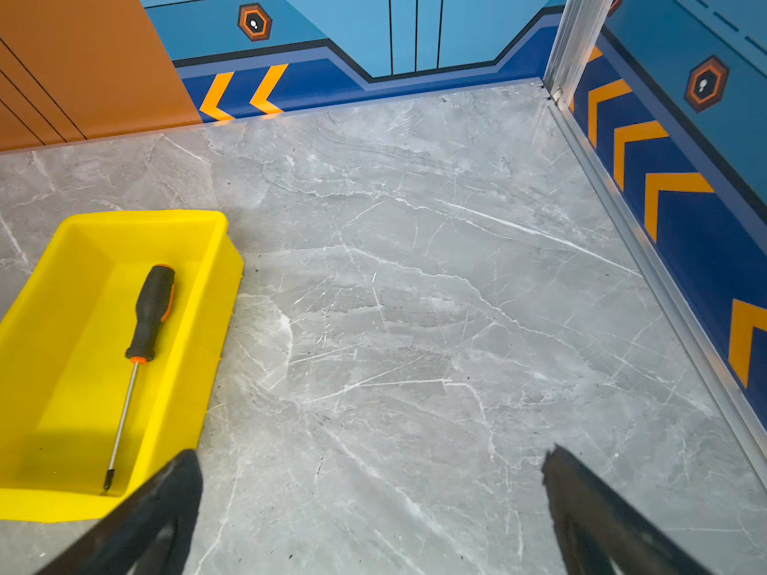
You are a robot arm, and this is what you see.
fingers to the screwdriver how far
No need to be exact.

34 centimeters

